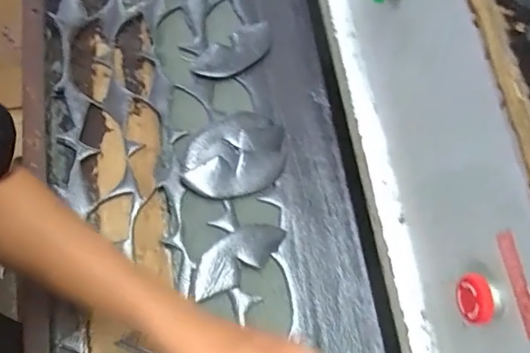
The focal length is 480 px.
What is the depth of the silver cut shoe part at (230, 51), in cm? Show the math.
Edges: (192, 73), (268, 28)
Actual size ≈ 12.9 cm
Size in pixels = sqrt((268 - 192)^2 + (73 - 28)^2) = 88 px
Distance = focal length * actual size / size in pixels = 480 * 12.9 / 88 = 70.4 cm
